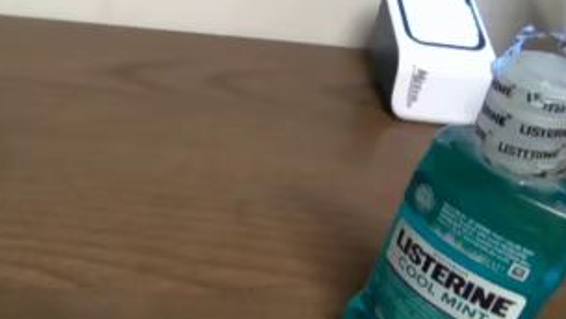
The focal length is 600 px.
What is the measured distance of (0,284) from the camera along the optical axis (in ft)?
0.996

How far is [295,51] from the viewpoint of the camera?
2.003 ft

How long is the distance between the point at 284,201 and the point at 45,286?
16.4 centimetres

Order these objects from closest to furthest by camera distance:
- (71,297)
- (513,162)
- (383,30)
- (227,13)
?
(513,162) → (71,297) → (383,30) → (227,13)

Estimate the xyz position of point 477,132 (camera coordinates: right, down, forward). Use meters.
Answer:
(0.071, -0.010, 0.229)

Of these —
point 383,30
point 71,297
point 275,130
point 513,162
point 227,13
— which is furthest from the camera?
point 227,13

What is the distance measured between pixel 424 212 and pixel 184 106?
28.3 centimetres

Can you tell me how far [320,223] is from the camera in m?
0.394

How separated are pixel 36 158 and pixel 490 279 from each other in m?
0.296

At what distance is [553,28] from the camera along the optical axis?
2.175 ft

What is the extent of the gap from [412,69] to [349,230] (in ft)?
0.557

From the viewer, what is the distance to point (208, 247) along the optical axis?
356 millimetres

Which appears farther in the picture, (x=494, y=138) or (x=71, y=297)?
(x=71, y=297)

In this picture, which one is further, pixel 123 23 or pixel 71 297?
pixel 123 23

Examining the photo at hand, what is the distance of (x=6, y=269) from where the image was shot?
31.2cm

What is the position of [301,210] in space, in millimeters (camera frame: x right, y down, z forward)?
(11, 34, 403)

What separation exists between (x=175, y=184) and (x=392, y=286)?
181 mm

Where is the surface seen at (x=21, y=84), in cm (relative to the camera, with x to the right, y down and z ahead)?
(-21.0, -6.0, 46.5)

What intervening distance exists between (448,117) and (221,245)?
26.0cm

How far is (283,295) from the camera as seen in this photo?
13.30 inches

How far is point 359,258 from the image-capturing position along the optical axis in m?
0.375

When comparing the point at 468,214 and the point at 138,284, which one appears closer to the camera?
the point at 468,214

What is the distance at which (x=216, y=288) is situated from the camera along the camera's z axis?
1.087 ft
